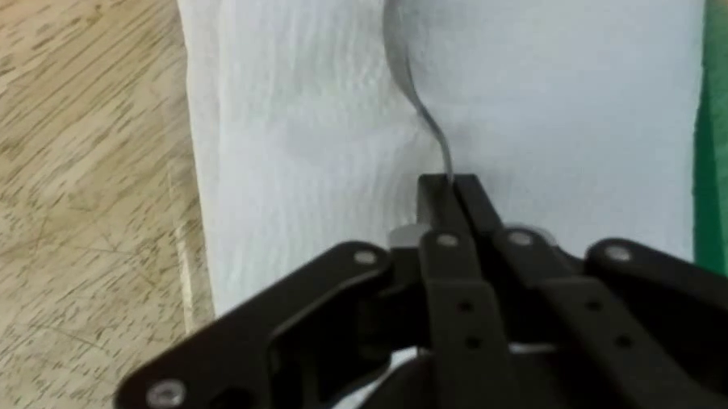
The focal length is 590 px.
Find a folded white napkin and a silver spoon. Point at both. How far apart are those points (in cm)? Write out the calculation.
Folded white napkin: at (565, 53), depth ≈ 17.7 cm
Silver spoon: at (395, 32), depth ≈ 17.5 cm
Difference across the image ≈ 5.1 cm
Depth difference = 17.7 − 17.5 = 0.2 cm
Straight-line distance = √(difference across the image² + depth difference²) = √(5.1² + 0.2²) = 5.1 cm
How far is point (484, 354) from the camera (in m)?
0.086
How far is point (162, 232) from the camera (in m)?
0.180
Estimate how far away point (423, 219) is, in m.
0.153
